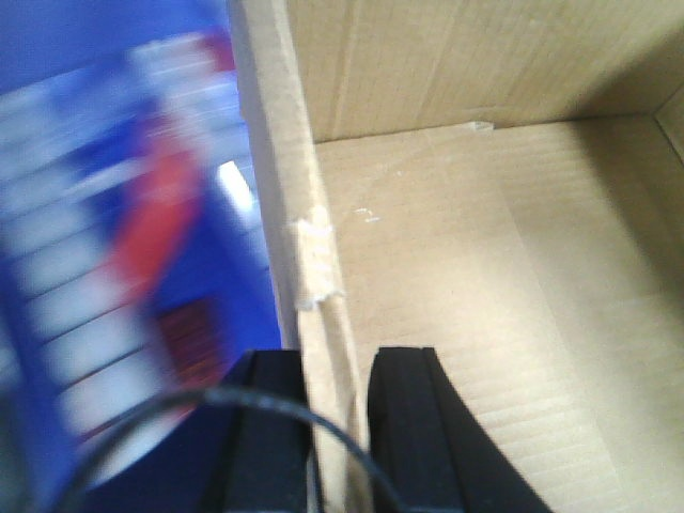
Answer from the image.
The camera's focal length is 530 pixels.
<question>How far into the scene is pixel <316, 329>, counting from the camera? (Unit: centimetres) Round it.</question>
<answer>Around 9 cm.</answer>
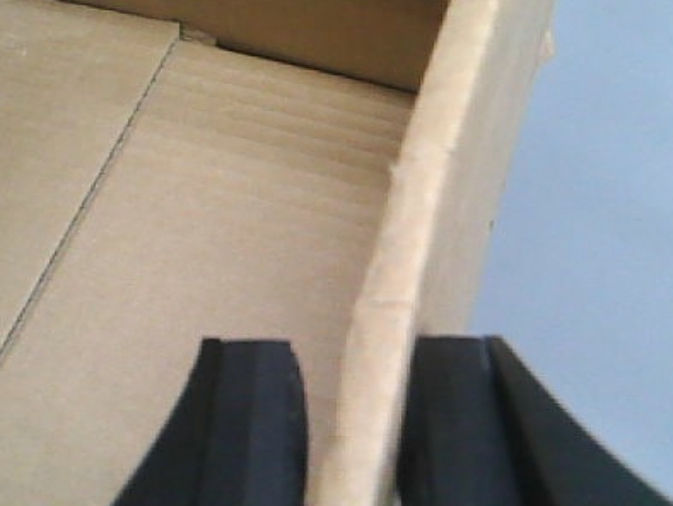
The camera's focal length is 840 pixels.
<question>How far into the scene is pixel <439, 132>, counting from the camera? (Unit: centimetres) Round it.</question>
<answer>Around 10 cm.</answer>
